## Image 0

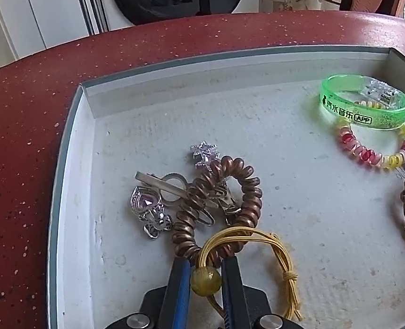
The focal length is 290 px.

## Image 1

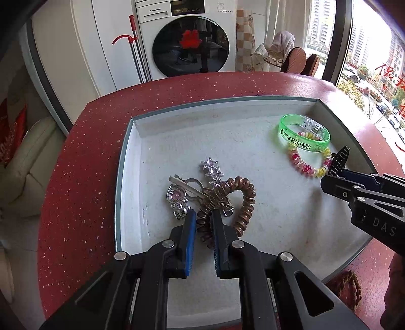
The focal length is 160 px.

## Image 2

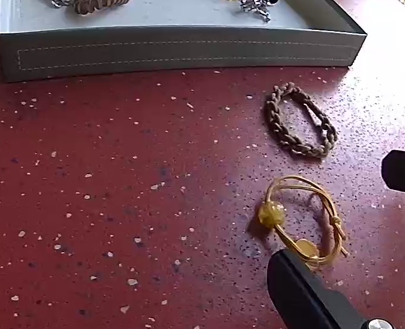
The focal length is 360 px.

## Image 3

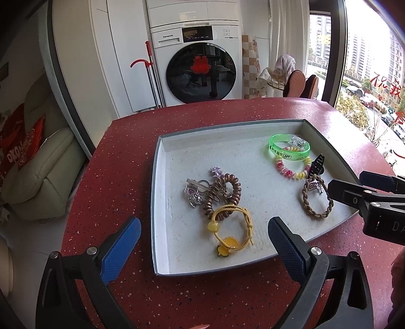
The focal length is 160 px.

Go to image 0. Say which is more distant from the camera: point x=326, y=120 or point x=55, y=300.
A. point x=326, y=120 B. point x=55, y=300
A
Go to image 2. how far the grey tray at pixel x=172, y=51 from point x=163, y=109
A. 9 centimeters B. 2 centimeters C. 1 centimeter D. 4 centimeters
D
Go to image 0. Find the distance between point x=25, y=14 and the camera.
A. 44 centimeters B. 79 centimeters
B
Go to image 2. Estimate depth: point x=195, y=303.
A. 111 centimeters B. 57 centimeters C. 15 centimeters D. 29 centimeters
C
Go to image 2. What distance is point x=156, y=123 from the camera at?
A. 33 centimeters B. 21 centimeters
B
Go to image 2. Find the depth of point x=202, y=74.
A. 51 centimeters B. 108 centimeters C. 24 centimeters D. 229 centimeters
C
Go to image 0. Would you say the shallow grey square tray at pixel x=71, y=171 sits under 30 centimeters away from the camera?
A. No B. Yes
B
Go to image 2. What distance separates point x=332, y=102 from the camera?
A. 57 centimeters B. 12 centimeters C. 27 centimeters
C
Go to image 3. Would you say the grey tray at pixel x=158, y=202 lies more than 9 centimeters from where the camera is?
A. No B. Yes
B
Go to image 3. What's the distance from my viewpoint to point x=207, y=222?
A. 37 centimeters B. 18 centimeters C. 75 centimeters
B
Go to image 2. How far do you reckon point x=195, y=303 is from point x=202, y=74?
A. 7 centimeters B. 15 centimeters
B
